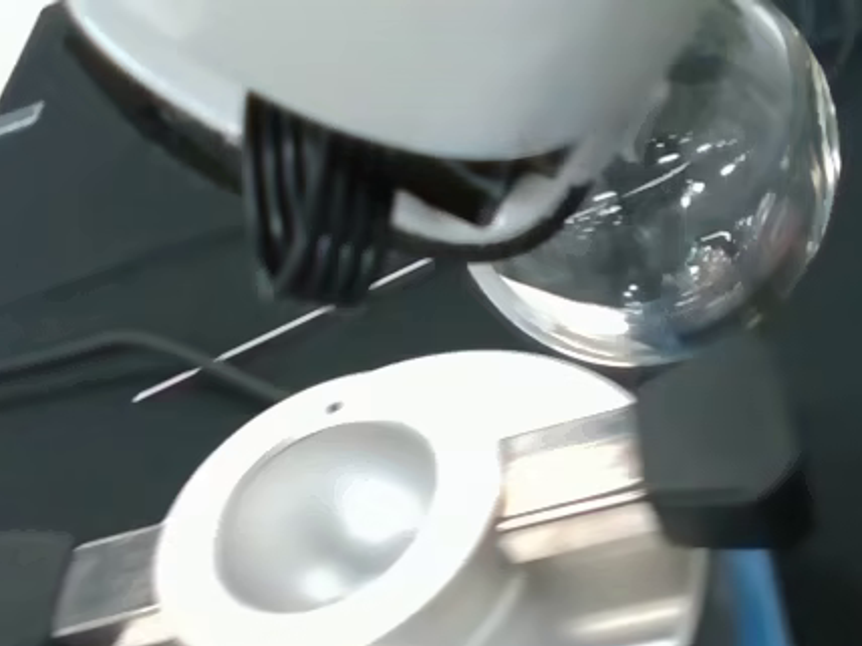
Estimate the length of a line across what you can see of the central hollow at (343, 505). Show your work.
Actual size ≈ 5.0 cm
Endpoints: (223, 577), (432, 452)
Apparent size = √((432 − 223)² + (577 − 452)²) = 244 px
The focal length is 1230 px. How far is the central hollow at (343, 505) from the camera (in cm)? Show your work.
Distance from the camera = focal length × actual size ÷ apparent size = 1230 × 5.0 ÷ 244 = 25.2 cm
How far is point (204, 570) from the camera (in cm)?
25.3
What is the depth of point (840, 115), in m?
0.47
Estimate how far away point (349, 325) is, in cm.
48.5
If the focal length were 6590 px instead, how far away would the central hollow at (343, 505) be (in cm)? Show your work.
Distance from the camera = focal length × actual size ÷ apparent size = 6590 × 5.0 ÷ 244 = 135.0 cm
